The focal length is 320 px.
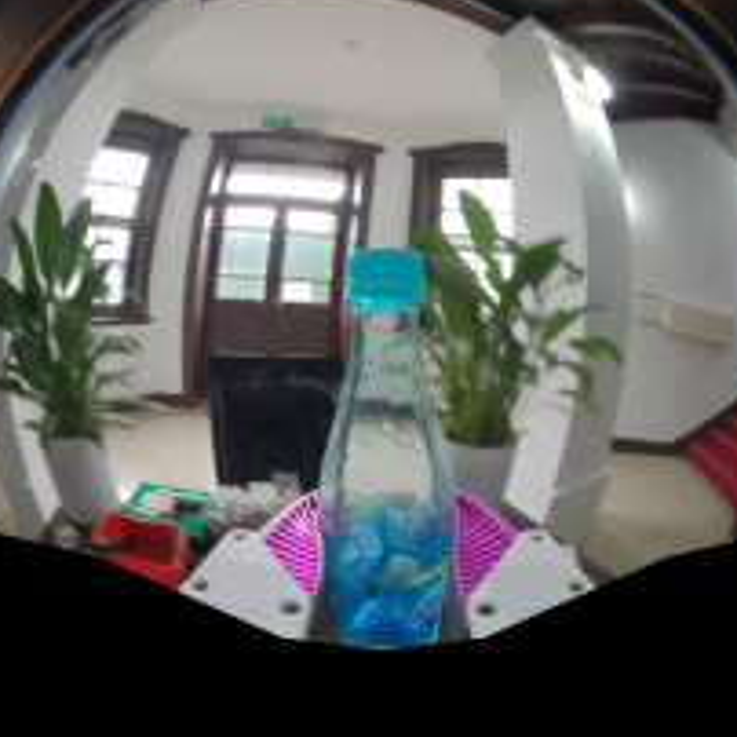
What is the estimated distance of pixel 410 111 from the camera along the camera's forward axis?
2419 mm

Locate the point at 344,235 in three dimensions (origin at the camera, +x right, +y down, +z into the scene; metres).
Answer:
(-0.275, -1.467, 3.307)

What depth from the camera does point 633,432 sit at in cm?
214.2

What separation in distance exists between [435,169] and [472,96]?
111.8 cm

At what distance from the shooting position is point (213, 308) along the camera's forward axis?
3.131 metres

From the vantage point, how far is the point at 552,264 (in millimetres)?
396

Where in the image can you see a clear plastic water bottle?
(388, 428)

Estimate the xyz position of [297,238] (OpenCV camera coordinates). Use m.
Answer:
(-0.794, -1.410, 3.235)

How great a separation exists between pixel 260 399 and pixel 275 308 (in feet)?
8.856

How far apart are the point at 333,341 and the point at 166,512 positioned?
3.264 metres

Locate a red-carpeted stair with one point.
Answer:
[735,446]

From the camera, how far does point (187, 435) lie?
2251 millimetres

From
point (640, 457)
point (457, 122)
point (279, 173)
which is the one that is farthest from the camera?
point (279, 173)

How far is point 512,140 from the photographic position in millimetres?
1119

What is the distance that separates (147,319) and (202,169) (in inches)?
63.78

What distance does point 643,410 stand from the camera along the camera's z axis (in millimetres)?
2060

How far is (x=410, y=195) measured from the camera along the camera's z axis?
3048 mm

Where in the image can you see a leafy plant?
(56, 337)

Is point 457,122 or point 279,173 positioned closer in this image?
point 457,122

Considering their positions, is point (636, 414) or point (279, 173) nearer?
point (636, 414)
